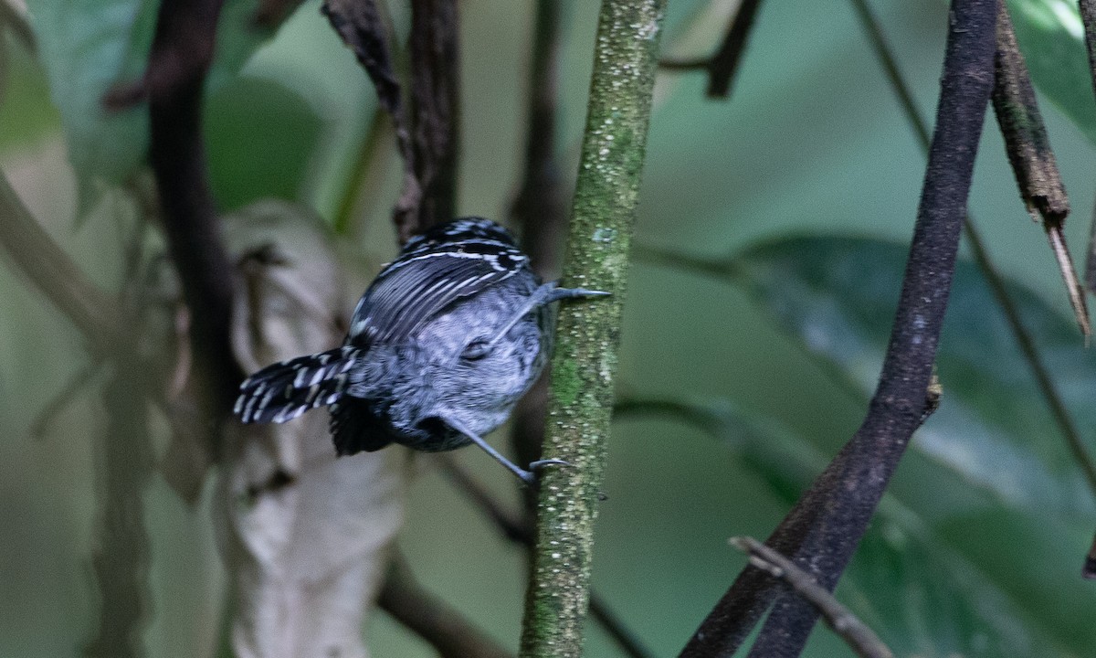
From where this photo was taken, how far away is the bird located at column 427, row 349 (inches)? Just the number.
12.3
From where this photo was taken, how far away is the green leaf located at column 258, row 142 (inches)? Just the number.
16.1
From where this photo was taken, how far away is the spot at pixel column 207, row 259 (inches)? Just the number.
13.0
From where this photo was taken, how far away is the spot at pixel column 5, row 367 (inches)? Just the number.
13.9
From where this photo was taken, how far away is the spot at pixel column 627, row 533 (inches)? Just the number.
19.5
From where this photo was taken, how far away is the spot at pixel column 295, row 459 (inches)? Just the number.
13.3
